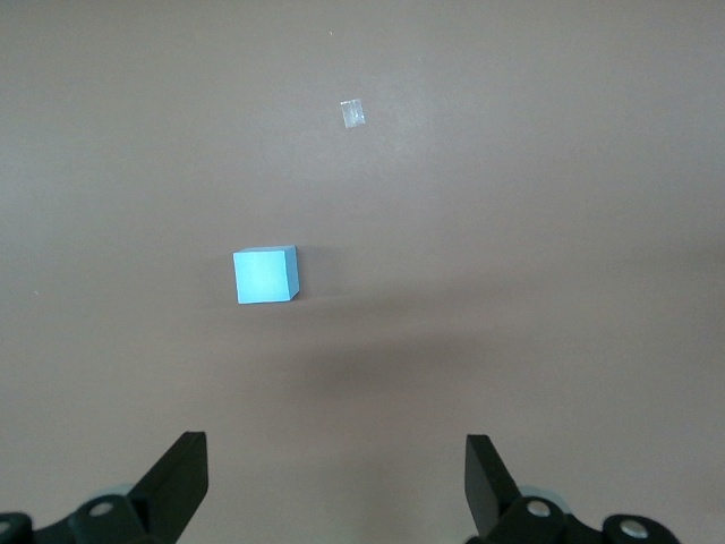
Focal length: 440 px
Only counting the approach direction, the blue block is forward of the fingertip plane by 341 mm.
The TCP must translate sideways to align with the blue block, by 105 mm left.
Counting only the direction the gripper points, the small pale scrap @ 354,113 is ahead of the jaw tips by 378 mm.
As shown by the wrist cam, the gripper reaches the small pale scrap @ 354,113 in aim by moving up.
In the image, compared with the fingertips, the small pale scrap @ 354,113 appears higher.
